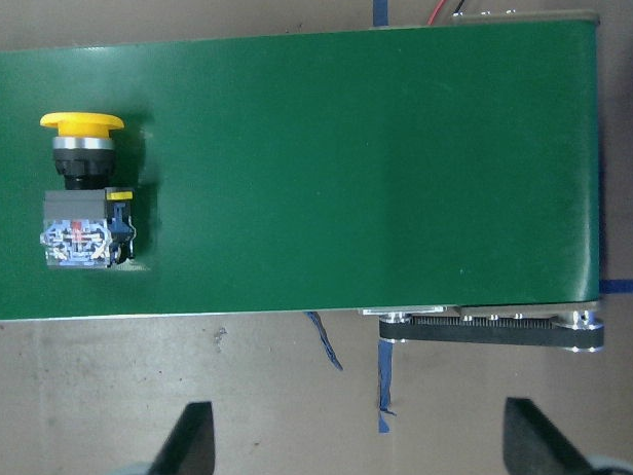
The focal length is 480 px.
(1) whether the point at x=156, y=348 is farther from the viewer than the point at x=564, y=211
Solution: yep
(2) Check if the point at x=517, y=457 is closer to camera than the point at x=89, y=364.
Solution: yep
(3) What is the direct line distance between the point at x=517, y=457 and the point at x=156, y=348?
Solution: 27.6cm
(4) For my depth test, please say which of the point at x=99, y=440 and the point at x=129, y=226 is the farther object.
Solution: the point at x=99, y=440
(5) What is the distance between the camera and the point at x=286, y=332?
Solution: 34.4cm
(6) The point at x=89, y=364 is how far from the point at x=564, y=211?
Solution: 33.3cm
